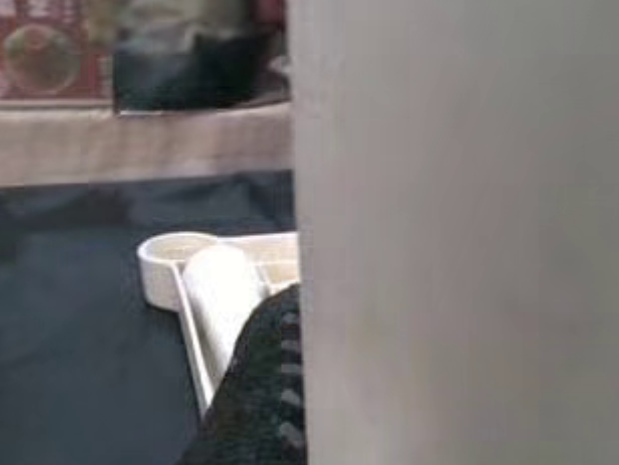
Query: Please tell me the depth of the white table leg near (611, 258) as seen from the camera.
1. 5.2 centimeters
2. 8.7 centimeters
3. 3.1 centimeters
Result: 1.
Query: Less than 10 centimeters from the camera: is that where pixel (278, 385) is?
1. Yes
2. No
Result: 1.
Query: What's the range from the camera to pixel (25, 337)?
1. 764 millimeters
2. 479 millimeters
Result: 2.
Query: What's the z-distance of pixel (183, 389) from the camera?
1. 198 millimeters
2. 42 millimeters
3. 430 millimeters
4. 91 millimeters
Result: 3.
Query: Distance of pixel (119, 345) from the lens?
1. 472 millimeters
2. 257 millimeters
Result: 1.
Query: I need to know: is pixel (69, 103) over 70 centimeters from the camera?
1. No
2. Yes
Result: 2.
